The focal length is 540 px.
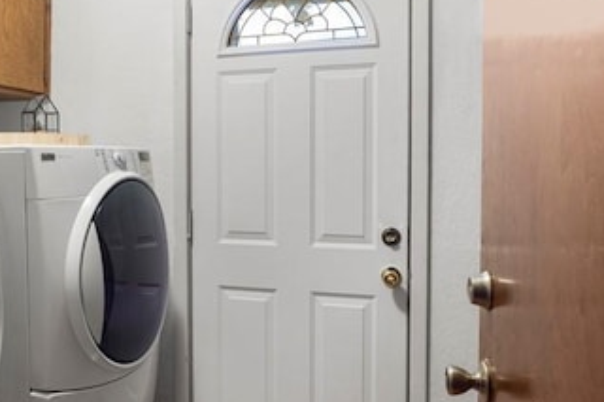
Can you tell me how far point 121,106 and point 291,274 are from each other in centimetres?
91

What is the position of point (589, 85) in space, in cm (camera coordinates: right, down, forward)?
(21, -9, 44)

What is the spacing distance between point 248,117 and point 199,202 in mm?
367

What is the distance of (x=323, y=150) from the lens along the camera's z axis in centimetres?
190

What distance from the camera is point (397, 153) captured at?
185cm

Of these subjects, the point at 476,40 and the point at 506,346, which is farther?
the point at 476,40

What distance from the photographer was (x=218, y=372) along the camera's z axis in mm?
2032

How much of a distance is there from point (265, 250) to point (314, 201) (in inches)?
10.0

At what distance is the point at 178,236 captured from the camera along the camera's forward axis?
78.8 inches

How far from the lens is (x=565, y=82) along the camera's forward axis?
19.3 inches

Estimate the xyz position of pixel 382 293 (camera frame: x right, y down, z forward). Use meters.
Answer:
(0.26, 0.31, 1.90)

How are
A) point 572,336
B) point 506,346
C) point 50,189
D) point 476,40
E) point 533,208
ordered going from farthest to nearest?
1. point 476,40
2. point 50,189
3. point 506,346
4. point 533,208
5. point 572,336

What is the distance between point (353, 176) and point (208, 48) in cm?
71

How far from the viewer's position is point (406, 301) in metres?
1.89

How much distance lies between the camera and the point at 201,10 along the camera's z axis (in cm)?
193

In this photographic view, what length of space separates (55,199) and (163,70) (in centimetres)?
82

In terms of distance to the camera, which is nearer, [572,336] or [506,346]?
[572,336]

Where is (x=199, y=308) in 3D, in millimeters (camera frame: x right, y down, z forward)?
(-396, 400, 2015)

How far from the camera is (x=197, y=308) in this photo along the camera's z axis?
2016 millimetres

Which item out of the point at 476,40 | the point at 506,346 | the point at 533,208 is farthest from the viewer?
the point at 476,40

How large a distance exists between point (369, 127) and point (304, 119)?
221 millimetres

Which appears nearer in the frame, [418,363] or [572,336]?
[572,336]

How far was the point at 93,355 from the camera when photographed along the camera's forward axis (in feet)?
4.60
